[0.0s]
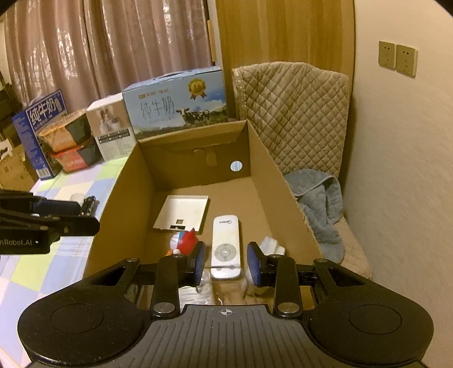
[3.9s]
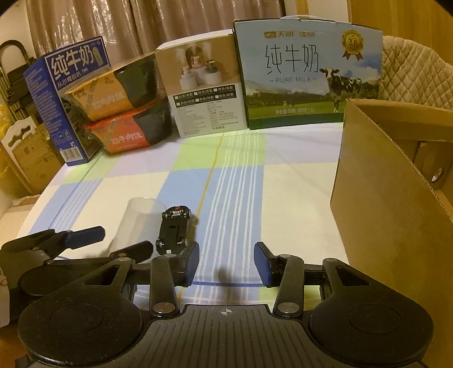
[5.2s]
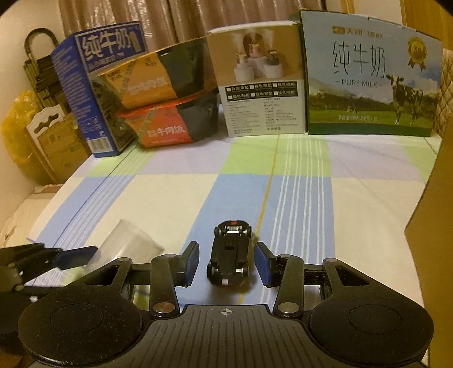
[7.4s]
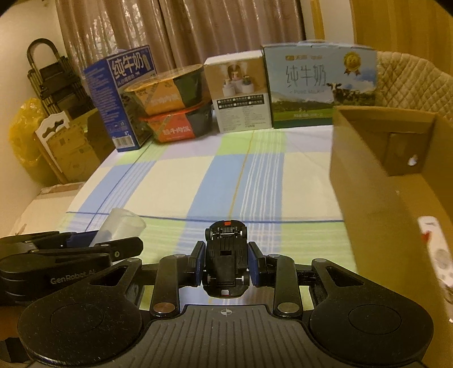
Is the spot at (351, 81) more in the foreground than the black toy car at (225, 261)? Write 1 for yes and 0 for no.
0

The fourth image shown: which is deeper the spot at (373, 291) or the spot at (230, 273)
the spot at (230, 273)

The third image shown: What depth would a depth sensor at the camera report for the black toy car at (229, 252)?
roughly 17.0 cm

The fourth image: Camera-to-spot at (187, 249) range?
roughly 28.7 cm

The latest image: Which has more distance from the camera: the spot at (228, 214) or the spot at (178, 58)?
the spot at (178, 58)

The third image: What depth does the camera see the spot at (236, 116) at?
roughly 32.5 cm

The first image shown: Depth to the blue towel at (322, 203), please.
roughly 68.9 cm

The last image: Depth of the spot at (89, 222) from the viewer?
roughly 37.0 cm

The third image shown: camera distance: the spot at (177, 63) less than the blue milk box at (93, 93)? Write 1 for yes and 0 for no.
1

